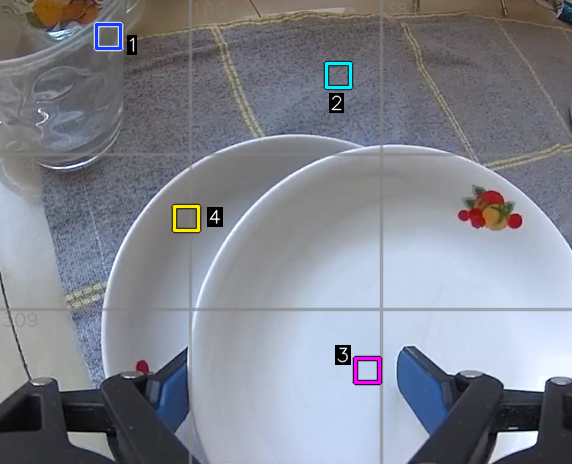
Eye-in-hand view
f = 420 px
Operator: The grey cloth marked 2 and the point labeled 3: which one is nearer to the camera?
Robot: the point labeled 3
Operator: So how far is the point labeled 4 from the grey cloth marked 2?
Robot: 0.158 meters
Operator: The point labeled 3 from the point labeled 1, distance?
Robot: 0.166 meters
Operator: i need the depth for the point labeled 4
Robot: 0.171 meters
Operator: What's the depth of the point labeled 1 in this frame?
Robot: 0.140 meters
